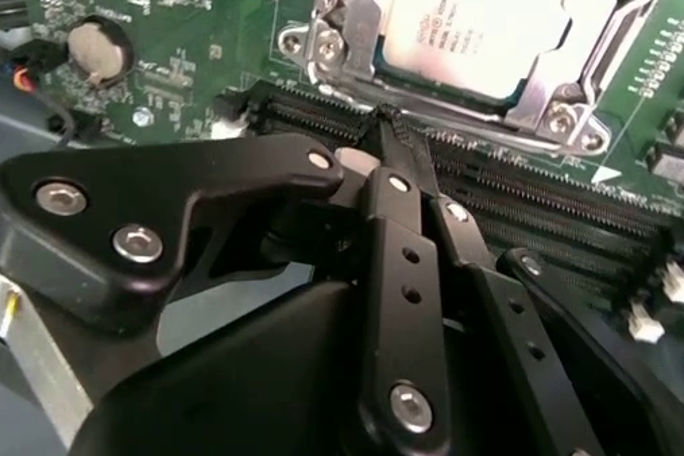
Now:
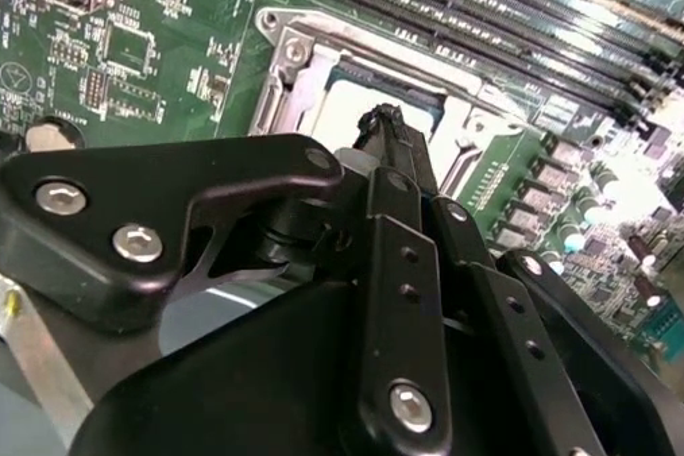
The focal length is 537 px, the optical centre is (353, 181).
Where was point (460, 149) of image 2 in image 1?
[616, 0]
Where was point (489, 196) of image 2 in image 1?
[662, 75]
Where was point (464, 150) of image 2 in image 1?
[623, 2]
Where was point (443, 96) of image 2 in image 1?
out of view
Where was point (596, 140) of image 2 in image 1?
out of view
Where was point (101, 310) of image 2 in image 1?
on the gripper
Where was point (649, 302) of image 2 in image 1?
out of view
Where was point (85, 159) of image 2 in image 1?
on the gripper
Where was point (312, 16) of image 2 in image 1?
out of view
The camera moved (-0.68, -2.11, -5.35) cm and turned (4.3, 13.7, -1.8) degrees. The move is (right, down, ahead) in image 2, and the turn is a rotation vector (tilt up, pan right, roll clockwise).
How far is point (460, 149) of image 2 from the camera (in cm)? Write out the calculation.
Same point in image 1: (616, 0)
Lens distortion: small
Without the rotation = (616, 0) rotated by (-4.3, -13.7, 1.8) degrees = (472, 62)
Disparity in y = 62 - 149 = -87 px
Pixels from centre = 62 - 181 = -119 px
Depth = (focal length · move down - pixels from centre · move ahead) / disparity = (537 · (-2.11) - (-119) · (-5.35)) / (-87) = (-1133.07 - 636.65) / (-87) = -1769.72 / (-87) = 20.3 cm
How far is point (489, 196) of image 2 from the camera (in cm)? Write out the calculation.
Same point in image 1: (662, 75)
Lens distortion: small
Without the rotation = (662, 75) rotated by (-4.3, -13.7, 1.8) degrees = (509, 132)
Disparity in y = 132 - 196 = -64 px
Pixels from centre = 132 - 181 = -49 px
Depth = (focal length · move down - pixels from centre · move ahead) / disparity = (537 · (-2.11) - (-49) · (-5.35)) / (-64) = (-1133.07 - 262.15) / (-64) = -1395.22 / (-64) = 21.8 cm
